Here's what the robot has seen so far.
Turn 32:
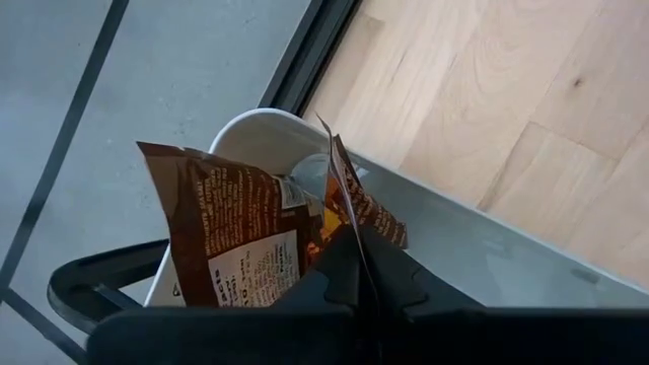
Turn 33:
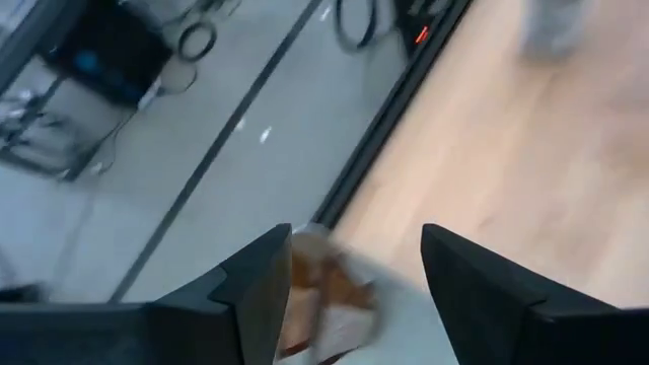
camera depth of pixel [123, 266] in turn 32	23.1 cm
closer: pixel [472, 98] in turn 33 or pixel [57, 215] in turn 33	pixel [472, 98] in turn 33
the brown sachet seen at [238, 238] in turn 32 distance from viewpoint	11.5 cm
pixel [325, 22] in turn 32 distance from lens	17.8 cm
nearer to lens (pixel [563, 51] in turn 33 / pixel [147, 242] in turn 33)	pixel [563, 51] in turn 33
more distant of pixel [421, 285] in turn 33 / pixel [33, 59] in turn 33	pixel [33, 59] in turn 33
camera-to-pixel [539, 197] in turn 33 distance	28.1 cm
